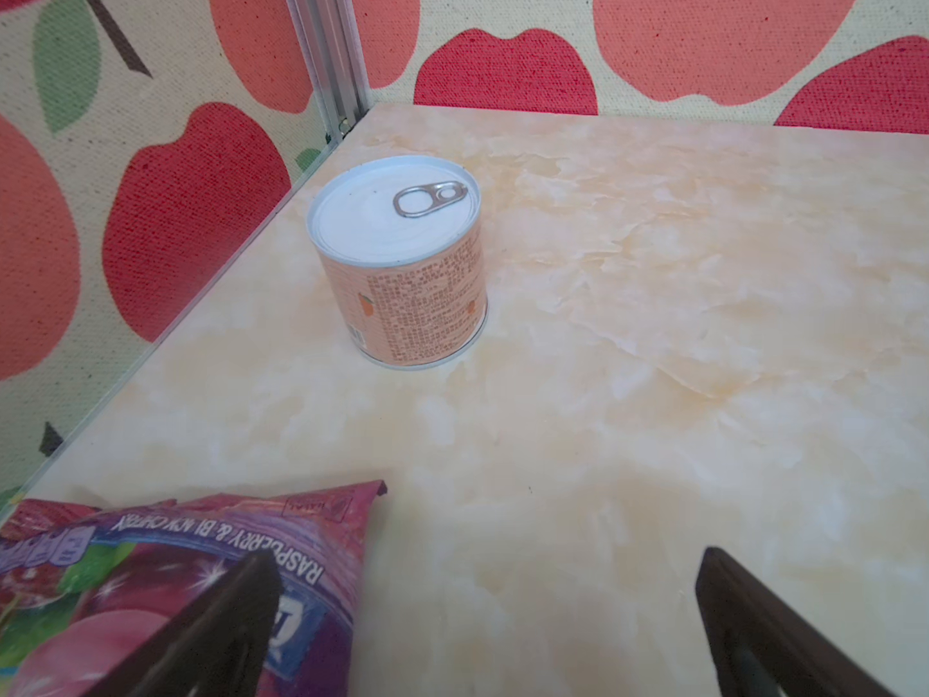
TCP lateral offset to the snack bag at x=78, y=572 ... Left by 12.4 cm
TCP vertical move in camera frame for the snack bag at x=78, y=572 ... Down
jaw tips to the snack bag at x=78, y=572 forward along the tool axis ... 2.2 cm
